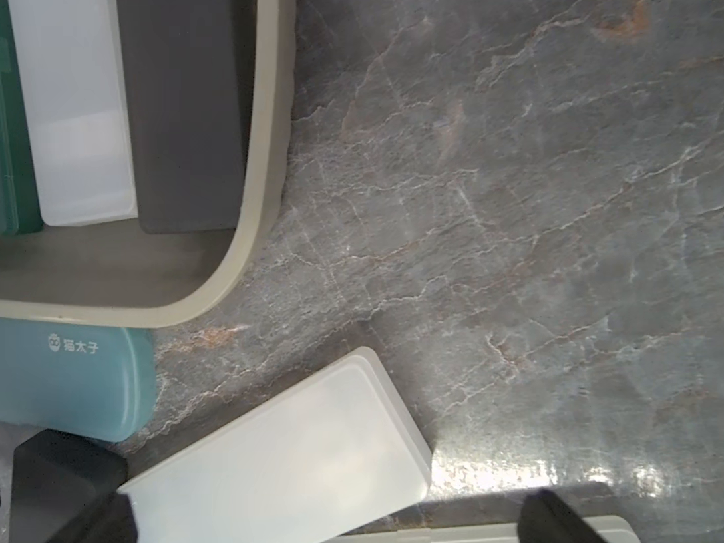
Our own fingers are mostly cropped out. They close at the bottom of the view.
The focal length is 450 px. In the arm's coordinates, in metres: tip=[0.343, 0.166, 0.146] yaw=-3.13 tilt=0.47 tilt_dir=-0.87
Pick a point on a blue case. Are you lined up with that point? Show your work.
Blue case: at (67, 377)
Going straight down, the gripper lands at: (407, 348)
Gap right in the picture ≈ -0.199 m
Gap up in the picture ≈ -0.030 m
Picture right, in the arm's axes = (cos(yaw), sin(yaw)) = (cos(-3.13), sin(-3.13)) = (-1.000, -0.012)
Picture up, in the arm's axes = (-sin(yaw), cos(yaw)) = (0.012, -1.000)
Move = gap right × picture right + gap up × picture up = -0.199 × (-1.000, -0.012) + (-0.030) × (0.012, -1.000) = (0.199, 0.032) m
Goal = tip + move = (0.343, 0.166) + (0.199, 0.032) = (0.542, 0.198) m
Distance to move = √(0.199² + 0.032²) = 0.202 m
Lined up (within 0.02 m)? 0.202 ≥ 0.02, so no
